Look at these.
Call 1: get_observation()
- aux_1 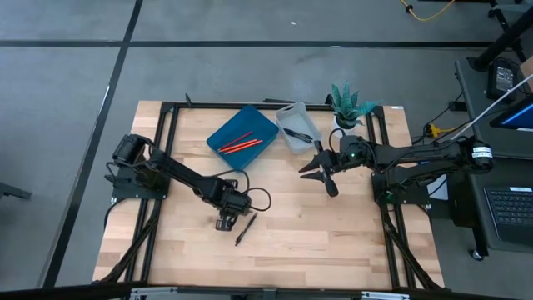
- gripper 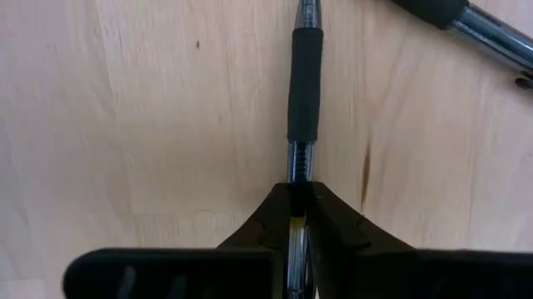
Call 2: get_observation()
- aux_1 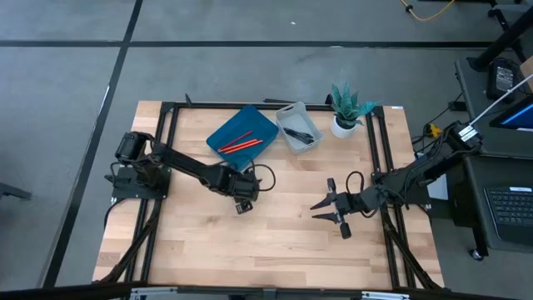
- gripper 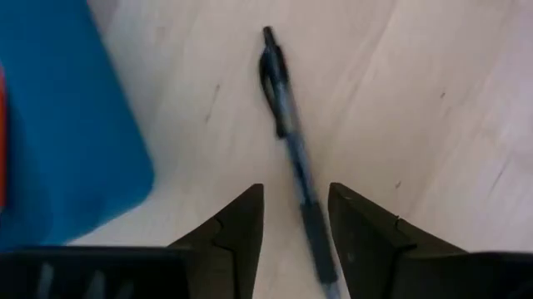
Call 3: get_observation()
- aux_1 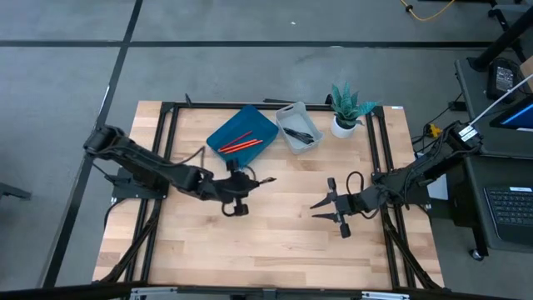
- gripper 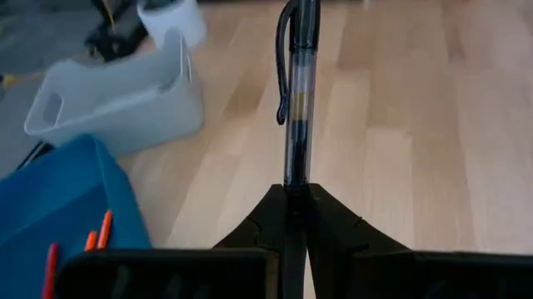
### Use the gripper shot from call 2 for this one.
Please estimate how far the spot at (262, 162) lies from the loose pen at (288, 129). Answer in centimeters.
Approximately 2.2 centimeters

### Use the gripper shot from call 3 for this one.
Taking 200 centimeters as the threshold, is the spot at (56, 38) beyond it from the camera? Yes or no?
Yes

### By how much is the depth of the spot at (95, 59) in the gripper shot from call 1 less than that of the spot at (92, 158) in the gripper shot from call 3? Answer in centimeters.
22.7 centimeters

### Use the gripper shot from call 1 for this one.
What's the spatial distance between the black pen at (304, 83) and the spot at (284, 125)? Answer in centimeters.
Approximately 1.7 centimeters

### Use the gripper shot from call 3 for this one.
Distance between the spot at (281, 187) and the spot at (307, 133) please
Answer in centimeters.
Approximately 2.4 centimeters

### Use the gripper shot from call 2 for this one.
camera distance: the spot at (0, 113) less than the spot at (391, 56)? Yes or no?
No

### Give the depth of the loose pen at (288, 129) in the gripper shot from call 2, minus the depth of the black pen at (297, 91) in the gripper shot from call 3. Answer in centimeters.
4.8 centimeters

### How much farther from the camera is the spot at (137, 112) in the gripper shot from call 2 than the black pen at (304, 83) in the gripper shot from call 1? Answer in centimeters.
6.0 centimeters

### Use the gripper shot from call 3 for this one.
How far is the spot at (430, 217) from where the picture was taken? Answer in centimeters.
Approximately 24.2 centimeters

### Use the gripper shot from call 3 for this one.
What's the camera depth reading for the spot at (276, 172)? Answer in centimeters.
Approximately 30.1 centimeters

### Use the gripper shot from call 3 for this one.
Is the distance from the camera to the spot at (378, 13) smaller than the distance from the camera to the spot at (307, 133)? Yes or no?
No

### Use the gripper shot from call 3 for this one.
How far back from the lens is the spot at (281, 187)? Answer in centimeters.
Approximately 10.1 centimeters

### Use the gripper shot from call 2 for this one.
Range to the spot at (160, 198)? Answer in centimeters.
Approximately 14.6 centimeters

